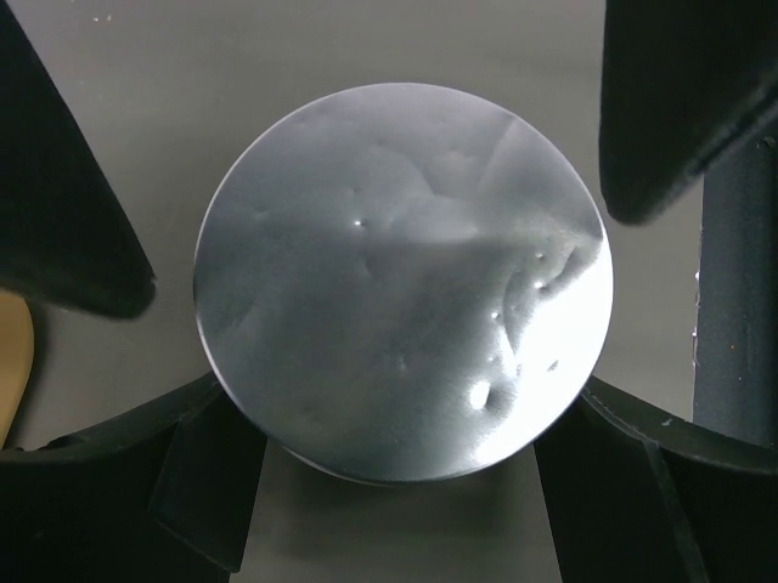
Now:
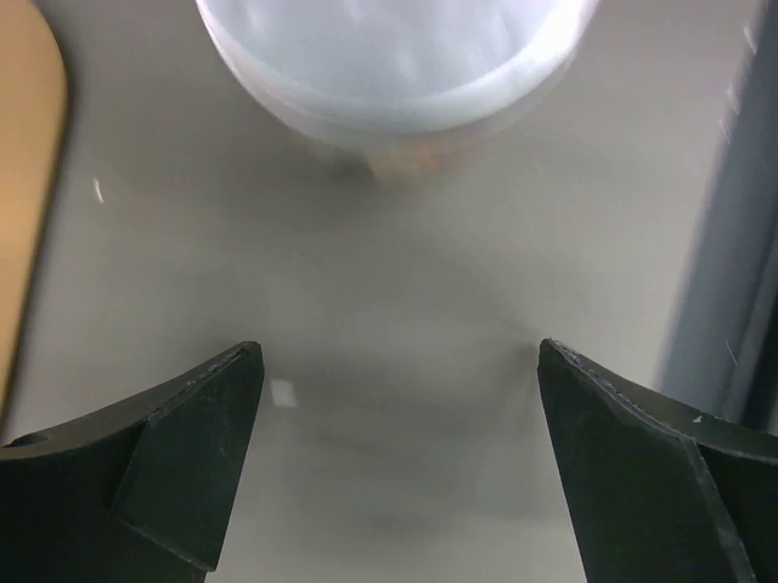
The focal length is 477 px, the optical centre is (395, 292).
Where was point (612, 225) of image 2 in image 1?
hidden
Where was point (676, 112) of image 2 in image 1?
[648, 345]
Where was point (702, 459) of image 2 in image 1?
on the gripper
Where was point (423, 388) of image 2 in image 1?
out of view
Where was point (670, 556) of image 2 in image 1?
on the gripper
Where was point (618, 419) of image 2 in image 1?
on the gripper
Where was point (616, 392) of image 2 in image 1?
on the gripper
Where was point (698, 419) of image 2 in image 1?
on the gripper
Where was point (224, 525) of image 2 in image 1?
on the gripper
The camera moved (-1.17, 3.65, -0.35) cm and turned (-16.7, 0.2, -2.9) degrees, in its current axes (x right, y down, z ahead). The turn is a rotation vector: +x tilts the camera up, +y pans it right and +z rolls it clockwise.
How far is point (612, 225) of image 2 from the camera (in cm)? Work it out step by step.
Same point in image 1: hidden, so can't triangulate
Depth ≈ 15.7 cm
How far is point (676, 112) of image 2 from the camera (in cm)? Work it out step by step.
Same point in image 1: (648, 345)
Lens distortion: small
With the camera's turn undone = (648, 345) rotated by (16.7, -0.2, 2.9) degrees = (648, 218)
Parallax in y = 218 − 112 = 106 px
Pixels from centre = 218 − 292 = -74 px
Depth = (focal length × move down − pixels from centre × move ahead) / parallax = (477 × 3.65 − (-74) × (-0.35)) / 106 = (1741.05 − 25.9) / 106 = 1715.15 / 106 = 16.2 cm
